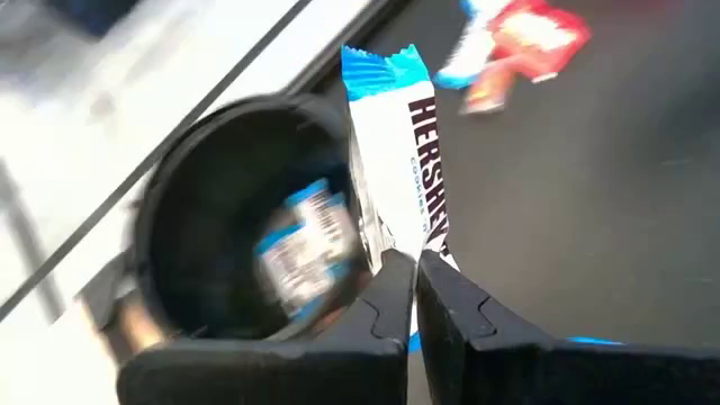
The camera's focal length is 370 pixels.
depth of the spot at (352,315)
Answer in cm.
6.6
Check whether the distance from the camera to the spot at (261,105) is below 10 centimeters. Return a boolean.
False
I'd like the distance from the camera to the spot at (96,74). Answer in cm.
206.3
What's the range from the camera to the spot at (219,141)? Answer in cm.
28.4
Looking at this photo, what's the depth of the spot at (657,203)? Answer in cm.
28.3
